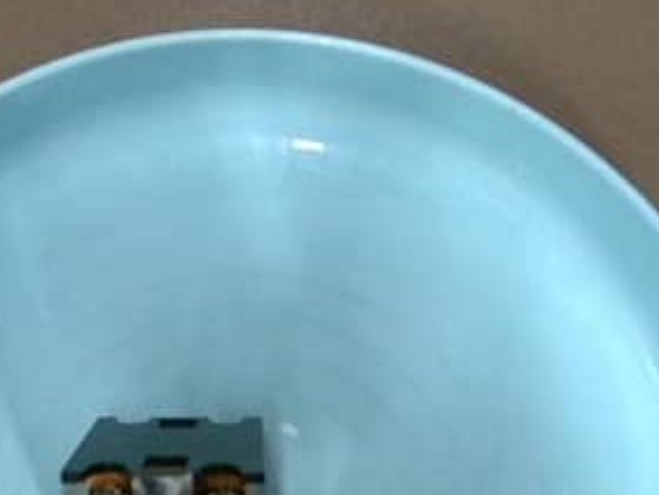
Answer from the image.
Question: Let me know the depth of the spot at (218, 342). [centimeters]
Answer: ~16.8cm

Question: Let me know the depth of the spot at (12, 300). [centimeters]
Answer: ~16.4cm

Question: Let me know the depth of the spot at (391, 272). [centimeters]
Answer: ~16.7cm

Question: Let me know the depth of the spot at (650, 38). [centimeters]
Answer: ~17.0cm

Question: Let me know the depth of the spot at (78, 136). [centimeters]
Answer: ~15.8cm

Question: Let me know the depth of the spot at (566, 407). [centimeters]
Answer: ~17.0cm

